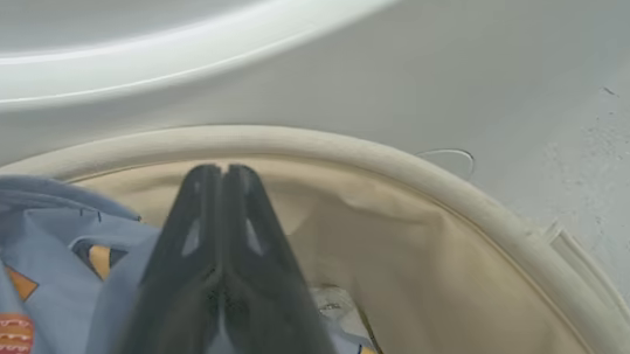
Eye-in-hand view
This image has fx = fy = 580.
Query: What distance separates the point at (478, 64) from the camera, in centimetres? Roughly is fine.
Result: ~28 cm.
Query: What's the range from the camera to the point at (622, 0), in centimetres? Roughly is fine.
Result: ~28 cm.
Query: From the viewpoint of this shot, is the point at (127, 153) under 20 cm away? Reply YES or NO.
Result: NO.
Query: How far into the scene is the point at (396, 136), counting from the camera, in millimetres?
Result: ~324 mm.
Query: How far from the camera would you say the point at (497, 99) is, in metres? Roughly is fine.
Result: ~0.32 m.
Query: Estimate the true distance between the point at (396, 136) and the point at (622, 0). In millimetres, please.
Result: ~123 mm.
